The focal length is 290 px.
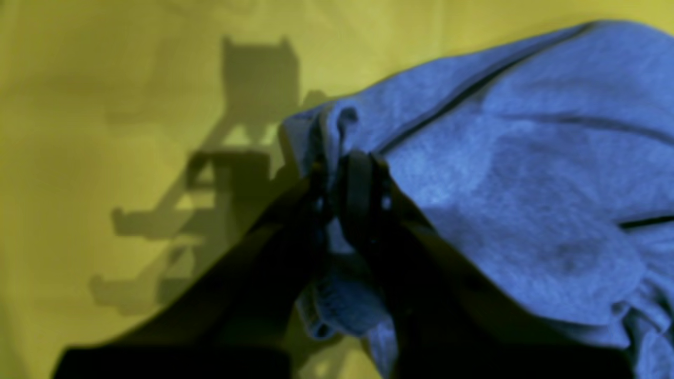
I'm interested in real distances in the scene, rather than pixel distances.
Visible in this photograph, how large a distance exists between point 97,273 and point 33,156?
0.07 m

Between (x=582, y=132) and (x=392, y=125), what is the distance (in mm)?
109

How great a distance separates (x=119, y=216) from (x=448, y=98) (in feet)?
0.62

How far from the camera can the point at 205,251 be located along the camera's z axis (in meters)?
0.16

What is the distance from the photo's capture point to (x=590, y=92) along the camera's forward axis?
156mm

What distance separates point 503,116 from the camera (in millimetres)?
154

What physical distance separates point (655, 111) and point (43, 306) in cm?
35.3

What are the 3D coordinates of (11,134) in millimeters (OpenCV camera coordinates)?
(-174, -31, 146)

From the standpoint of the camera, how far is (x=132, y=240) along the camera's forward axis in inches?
6.06

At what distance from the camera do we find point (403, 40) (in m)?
0.16

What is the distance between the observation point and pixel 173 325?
5.1cm

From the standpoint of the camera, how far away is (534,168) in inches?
6.15

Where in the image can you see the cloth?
(527, 158)

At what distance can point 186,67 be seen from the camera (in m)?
0.15

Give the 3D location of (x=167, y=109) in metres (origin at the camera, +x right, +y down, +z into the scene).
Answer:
(-0.094, -0.044, 0.152)
